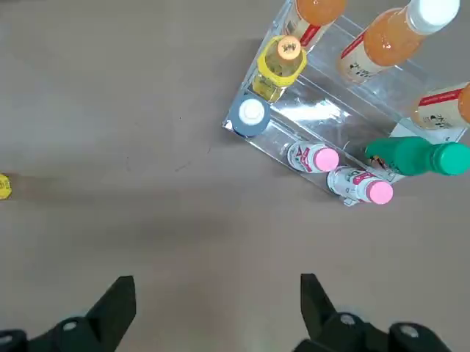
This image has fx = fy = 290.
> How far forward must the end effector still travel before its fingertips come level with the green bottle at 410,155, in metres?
About 0.289 metres.
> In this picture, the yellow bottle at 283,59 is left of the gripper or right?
Easy: right.
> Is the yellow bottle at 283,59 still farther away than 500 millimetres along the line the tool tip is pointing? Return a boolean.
False
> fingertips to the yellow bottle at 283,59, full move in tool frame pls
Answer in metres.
The gripper should go 0.065 metres to the right, 0.175 metres up and 0.211 metres forward.
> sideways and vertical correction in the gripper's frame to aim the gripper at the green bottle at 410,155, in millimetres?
To line the gripper up with the green bottle at 410,155 in its own frame, it should move 276 millimetres to the right and 55 millimetres up.
